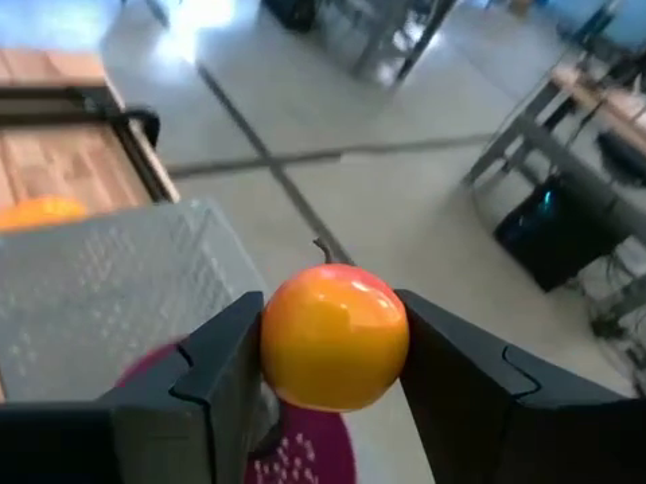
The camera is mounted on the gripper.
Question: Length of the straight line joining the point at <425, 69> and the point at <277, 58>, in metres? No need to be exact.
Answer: The distance is about 1.6 m.

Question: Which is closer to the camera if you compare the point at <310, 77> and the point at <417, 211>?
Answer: The point at <417, 211> is closer.

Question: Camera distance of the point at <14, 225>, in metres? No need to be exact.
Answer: 0.4 m or so.

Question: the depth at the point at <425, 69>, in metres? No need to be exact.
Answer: About 3.9 m from the camera.

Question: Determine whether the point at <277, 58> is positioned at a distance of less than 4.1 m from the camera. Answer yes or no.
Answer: Yes.

